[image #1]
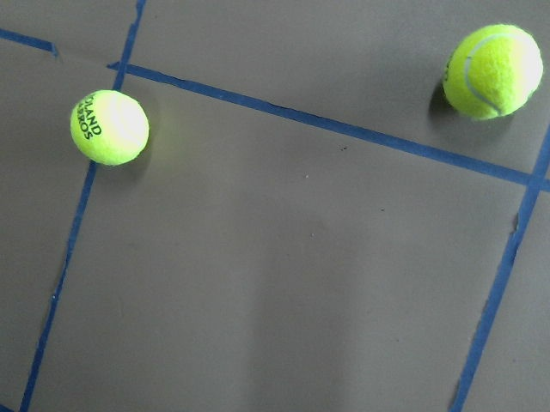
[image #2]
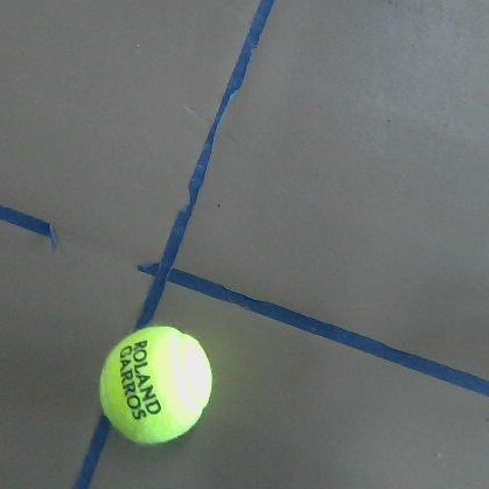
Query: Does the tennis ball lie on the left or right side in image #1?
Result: right
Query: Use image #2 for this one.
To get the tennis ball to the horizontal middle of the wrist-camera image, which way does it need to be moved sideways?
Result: right
